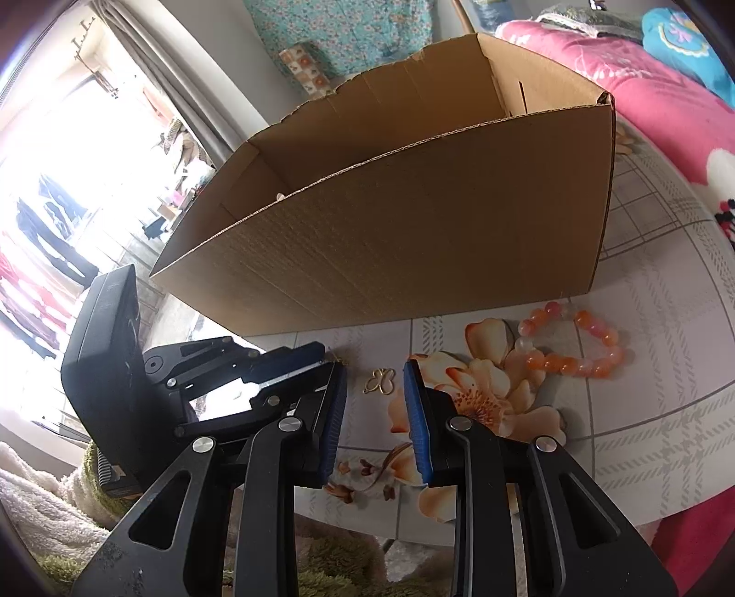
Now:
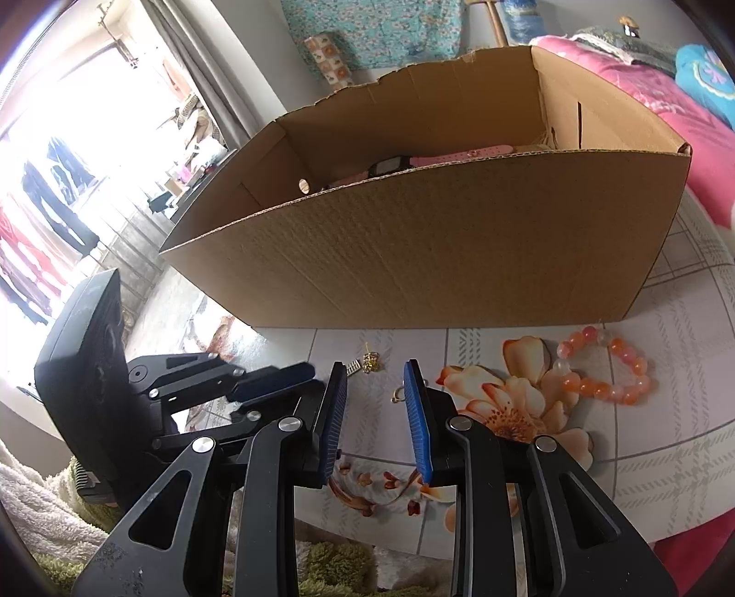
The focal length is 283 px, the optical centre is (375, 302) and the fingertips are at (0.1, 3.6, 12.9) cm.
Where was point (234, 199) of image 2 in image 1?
[216, 221]
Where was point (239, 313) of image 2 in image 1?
[228, 325]
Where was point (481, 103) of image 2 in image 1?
[437, 98]
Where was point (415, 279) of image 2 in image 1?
[363, 275]
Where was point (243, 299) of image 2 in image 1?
[229, 310]
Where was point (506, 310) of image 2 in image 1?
[465, 295]
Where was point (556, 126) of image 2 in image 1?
[512, 109]
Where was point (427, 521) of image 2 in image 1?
[402, 505]
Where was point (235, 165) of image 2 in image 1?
[214, 186]
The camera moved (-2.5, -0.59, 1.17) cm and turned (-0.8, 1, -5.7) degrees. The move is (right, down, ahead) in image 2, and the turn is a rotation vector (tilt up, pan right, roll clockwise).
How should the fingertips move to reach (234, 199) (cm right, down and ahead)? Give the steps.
In image 1: (216, 221)
Lens distortion: too large to triangulate
Depth by eye ≈ 23.1 cm
Right of the camera ≈ -13.4 cm
Down from the camera ≈ -9.7 cm
From the fingertips = (right, down, depth) - fingertips = (-13.4, -9.7, 23.1) - (0.1, 3.6, 12.9) = (-13.5, -13.3, 10.2) cm
Between the fingers? no
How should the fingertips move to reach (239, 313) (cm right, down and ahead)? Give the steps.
In image 1: (228, 325)
Lens distortion: too large to triangulate
Depth by eye ≈ 22.4 cm
Right of the camera ≈ -11.8 cm
Down from the camera ≈ 1.0 cm
From the fingertips = (right, down, depth) - fingertips = (-11.8, 1.0, 22.4) - (0.1, 3.6, 12.9) = (-11.9, -2.6, 9.5) cm
Between the fingers? no
